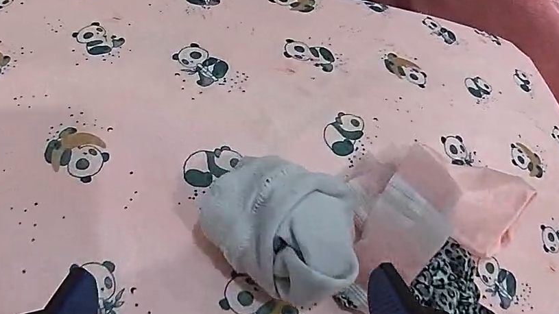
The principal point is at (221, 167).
(1) Locate the rolled pale-blue sock in 3D relative to the camera. Output x, y, z in centimetres, where the axes are x right, y down, z forward.
Solution: (1.9, 2.6, 15.1)
